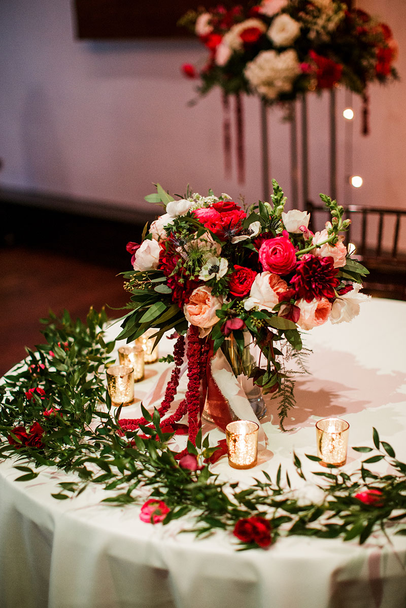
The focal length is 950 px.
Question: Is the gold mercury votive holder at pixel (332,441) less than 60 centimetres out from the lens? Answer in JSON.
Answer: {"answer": false}

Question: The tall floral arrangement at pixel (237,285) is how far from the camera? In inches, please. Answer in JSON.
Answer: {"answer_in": 55.5}

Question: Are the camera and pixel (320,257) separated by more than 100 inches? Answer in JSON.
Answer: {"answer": false}

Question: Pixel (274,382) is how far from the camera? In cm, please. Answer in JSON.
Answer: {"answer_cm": 146.3}

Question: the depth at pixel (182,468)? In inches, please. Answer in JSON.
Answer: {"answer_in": 52.8}

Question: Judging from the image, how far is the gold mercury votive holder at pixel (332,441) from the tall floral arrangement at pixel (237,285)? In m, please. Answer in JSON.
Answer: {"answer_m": 0.269}

